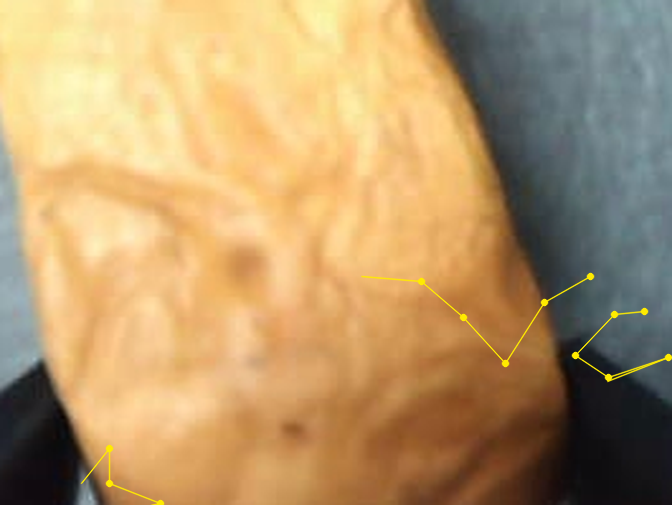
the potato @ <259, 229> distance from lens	0.099 meters
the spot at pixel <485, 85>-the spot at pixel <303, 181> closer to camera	the spot at pixel <303, 181>
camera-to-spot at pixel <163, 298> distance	0.099 meters
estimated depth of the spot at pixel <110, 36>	0.102 meters
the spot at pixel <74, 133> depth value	0.102 meters
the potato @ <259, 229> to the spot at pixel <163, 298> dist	0.010 meters
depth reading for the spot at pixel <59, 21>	0.104 meters
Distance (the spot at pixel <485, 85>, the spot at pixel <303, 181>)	0.065 meters
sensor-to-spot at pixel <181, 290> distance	0.099 meters
